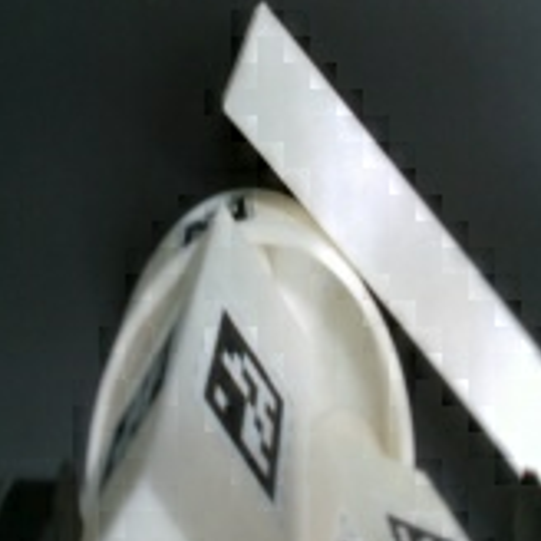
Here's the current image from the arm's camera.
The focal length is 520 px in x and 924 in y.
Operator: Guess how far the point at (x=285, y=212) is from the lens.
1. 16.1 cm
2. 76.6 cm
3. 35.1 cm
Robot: 1. 16.1 cm
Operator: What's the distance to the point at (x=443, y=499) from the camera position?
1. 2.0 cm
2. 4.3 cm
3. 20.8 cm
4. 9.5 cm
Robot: 3. 20.8 cm
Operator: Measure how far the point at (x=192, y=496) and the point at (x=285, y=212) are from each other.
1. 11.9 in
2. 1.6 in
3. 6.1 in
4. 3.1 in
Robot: 4. 3.1 in
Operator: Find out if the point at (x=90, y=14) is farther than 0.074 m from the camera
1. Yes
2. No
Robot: 1. Yes
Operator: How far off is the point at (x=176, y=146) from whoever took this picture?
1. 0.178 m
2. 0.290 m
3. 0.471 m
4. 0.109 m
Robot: 1. 0.178 m
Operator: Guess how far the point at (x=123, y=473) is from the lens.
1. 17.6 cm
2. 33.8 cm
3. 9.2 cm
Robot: 3. 9.2 cm
